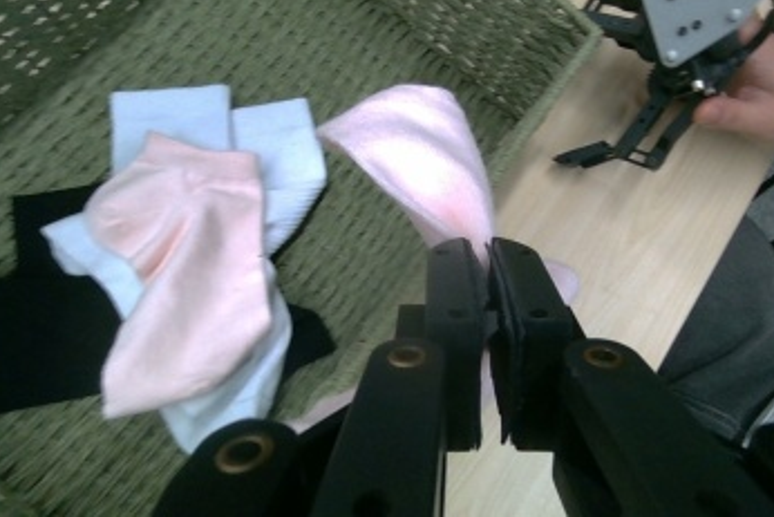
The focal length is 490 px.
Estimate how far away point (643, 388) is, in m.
0.065
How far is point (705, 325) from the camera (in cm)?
45.5
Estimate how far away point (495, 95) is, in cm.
35.0
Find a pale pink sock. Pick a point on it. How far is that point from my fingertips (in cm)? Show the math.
Where the fingertips would meet: pixel (473, 280), depth ≈ 11.4 cm
Pale pink sock: pixel (173, 213), depth ≈ 26.7 cm
Ahead = object depth - fingertip depth = 26.7 - 11.4 = 15.3 cm
Right of the fingertips ≈ -15.2 cm
Down from the fingertips ≈ -2.7 cm
Distance = √(ahead² + right² + down²) = √(15.3² + (-15.2)² + (-2.7)²) = 21.7 cm
